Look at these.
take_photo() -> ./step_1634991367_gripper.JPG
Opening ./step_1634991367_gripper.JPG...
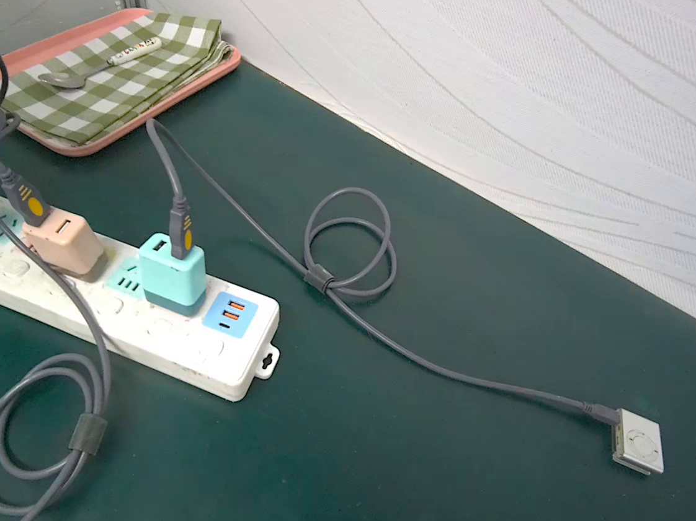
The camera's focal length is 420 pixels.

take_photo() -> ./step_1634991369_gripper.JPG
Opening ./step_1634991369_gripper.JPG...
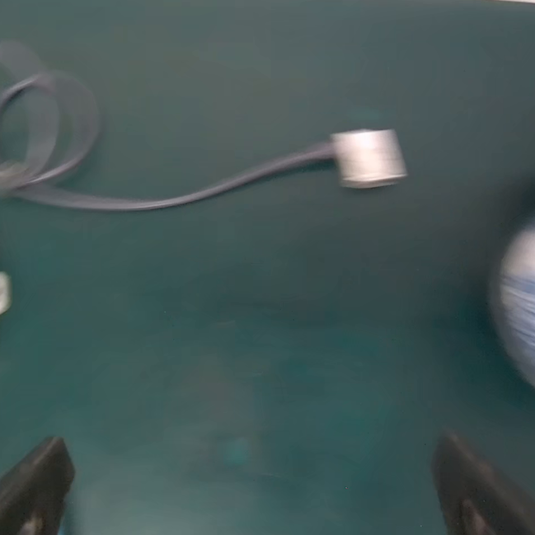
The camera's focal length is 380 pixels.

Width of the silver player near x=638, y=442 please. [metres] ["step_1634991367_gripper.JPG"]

0.037 m

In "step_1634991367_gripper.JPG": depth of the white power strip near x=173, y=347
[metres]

0.308 m

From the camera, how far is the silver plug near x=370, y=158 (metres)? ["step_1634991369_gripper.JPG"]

0.297 m

